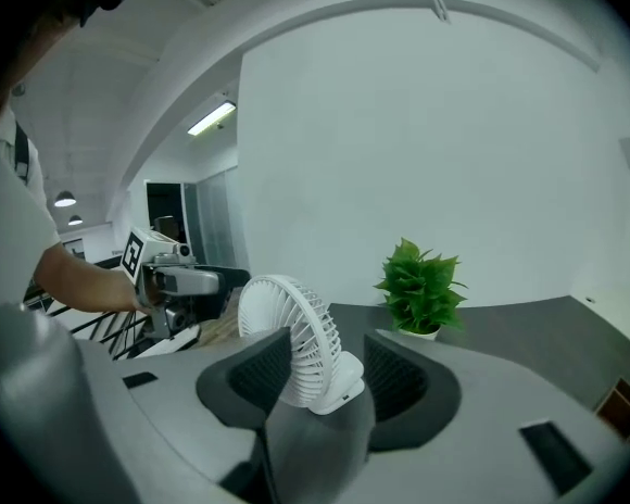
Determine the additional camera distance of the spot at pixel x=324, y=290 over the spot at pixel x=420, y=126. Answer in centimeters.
28.4 centimeters
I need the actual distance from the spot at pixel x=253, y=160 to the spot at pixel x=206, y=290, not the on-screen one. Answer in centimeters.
70.1 centimeters
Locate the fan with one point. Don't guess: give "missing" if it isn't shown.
x=295, y=334
